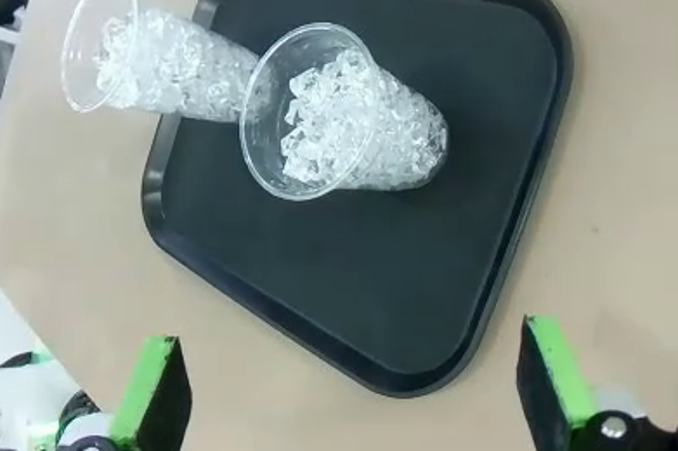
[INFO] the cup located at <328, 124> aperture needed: 11 centimeters
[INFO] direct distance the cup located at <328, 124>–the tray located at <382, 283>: 15 centimeters
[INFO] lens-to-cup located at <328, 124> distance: 31 centimeters
